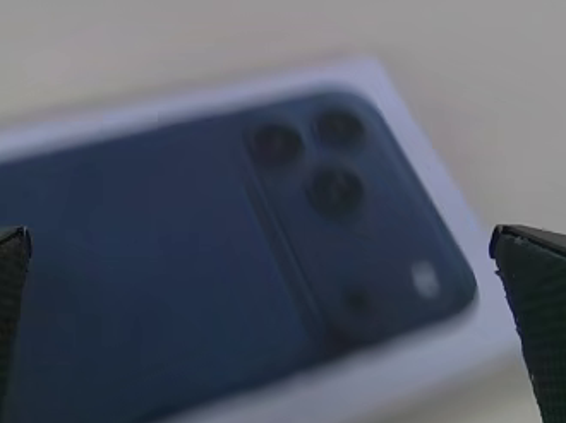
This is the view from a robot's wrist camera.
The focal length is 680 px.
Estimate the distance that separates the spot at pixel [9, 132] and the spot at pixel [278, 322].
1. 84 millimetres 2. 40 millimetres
1. 84 millimetres
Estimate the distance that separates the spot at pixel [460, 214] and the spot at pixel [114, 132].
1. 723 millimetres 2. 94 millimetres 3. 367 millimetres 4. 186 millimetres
2. 94 millimetres
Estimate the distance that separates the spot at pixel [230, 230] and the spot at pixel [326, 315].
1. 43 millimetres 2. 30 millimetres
2. 30 millimetres
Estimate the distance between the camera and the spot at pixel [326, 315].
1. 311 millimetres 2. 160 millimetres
2. 160 millimetres
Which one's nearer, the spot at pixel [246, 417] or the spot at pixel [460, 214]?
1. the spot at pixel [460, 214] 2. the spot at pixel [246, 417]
2. the spot at pixel [246, 417]
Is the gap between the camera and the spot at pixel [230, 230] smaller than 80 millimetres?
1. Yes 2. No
2. No
